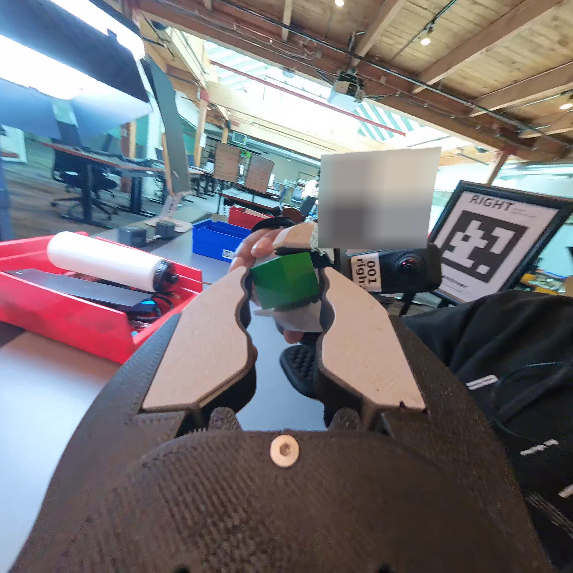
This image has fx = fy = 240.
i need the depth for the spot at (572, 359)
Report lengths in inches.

approximately 10.4 inches

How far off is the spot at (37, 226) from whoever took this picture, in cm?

approximately 239.0 centimetres

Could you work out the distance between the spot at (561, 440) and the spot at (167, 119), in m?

approximately 1.295 metres

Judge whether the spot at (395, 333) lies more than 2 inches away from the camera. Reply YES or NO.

YES

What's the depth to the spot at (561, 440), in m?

approximately 0.233 metres

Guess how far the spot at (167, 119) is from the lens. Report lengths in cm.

approximately 93.9 centimetres

